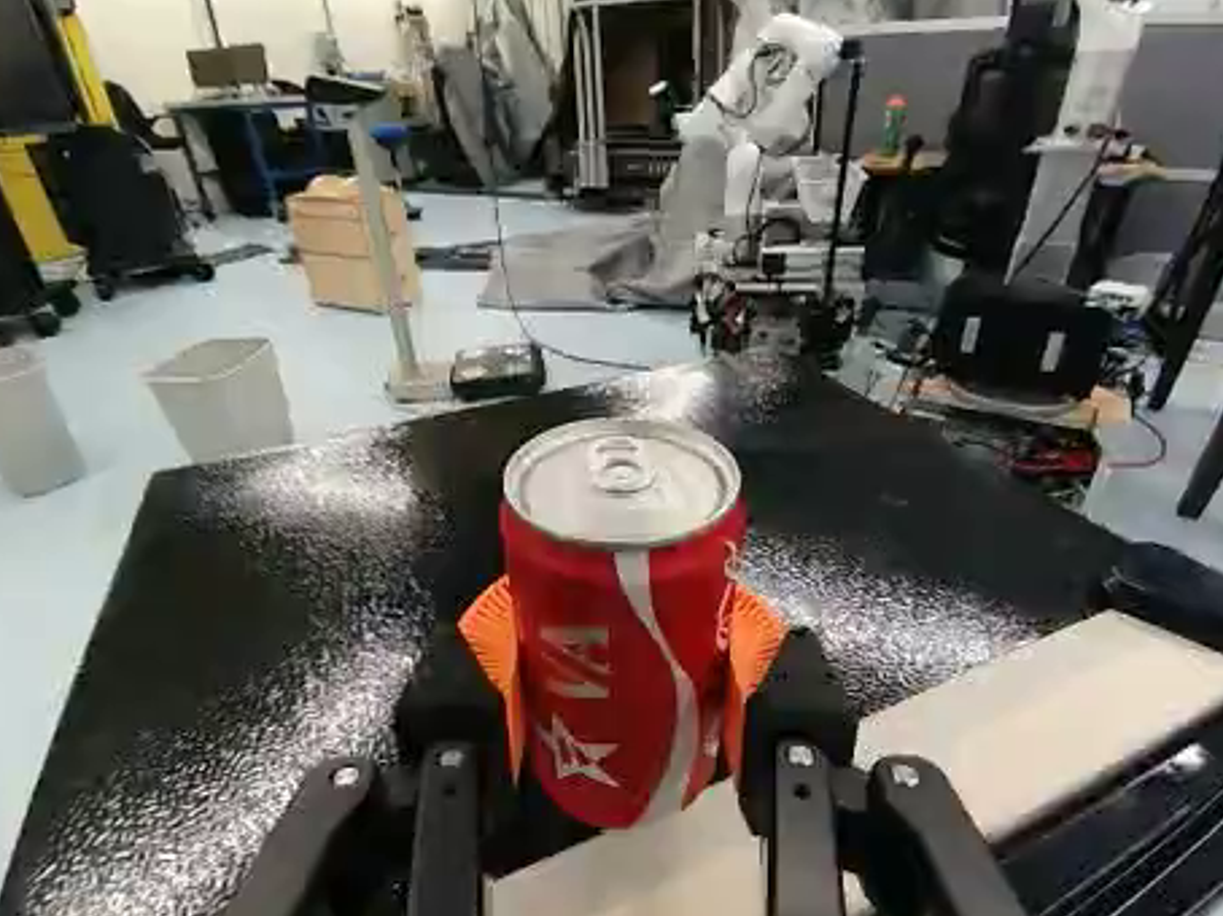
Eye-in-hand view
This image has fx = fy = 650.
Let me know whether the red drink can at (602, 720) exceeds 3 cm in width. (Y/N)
Y
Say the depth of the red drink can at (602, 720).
about 0.158 m
